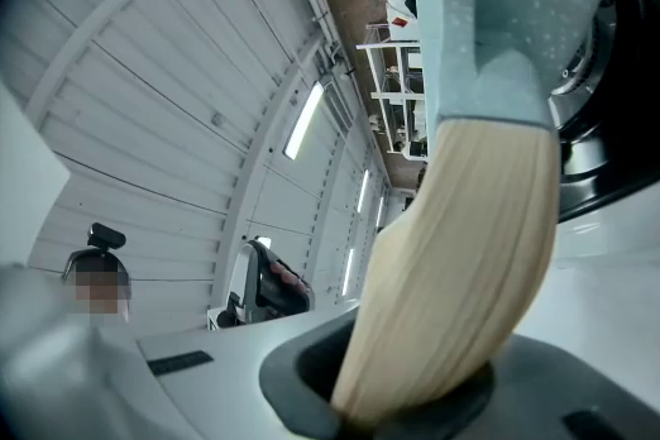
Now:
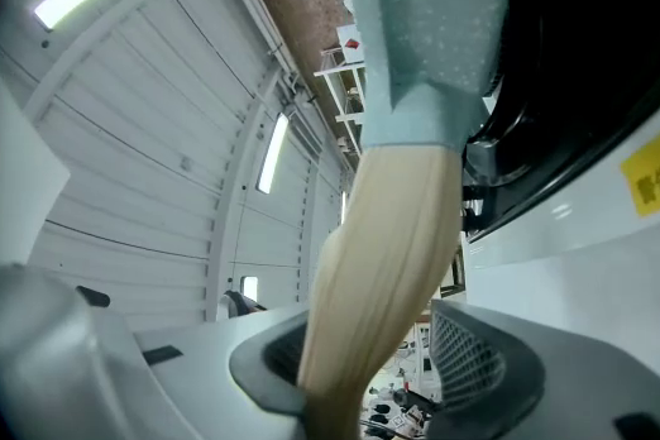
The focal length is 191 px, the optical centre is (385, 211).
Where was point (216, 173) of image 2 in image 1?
[246, 133]
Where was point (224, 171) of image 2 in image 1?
[253, 131]
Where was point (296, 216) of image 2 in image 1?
[317, 186]
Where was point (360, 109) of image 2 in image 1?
[398, 89]
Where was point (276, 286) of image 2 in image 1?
[287, 250]
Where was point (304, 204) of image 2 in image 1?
[326, 175]
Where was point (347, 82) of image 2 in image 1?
[388, 60]
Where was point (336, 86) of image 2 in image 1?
[377, 62]
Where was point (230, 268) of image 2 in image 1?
[246, 226]
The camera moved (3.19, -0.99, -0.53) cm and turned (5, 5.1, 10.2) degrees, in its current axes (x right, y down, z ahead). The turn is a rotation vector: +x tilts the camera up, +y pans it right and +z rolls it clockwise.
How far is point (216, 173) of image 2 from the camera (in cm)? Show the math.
In image 1: (246, 133)
Lens distortion: too large to triangulate
Depth ≈ 176.4 cm
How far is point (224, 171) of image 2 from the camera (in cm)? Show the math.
In image 1: (253, 131)
Lens distortion: too large to triangulate
Depth ≈ 187.7 cm
